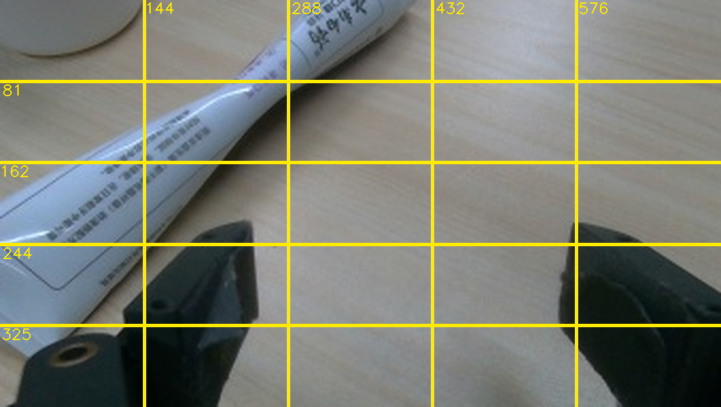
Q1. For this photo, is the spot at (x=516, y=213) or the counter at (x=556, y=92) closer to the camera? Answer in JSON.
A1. {"result": "spot at (x=516, y=213)"}

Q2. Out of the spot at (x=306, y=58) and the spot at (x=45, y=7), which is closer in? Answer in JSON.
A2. {"result": "spot at (x=306, y=58)"}

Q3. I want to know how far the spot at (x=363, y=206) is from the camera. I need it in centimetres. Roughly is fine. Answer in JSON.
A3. {"result_cm": 16}

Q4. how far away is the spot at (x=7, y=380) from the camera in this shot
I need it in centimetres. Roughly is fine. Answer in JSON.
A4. {"result_cm": 13}

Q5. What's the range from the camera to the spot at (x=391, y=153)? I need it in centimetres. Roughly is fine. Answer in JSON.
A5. {"result_cm": 17}

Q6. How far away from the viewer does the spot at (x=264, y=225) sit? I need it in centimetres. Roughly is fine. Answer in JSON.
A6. {"result_cm": 16}

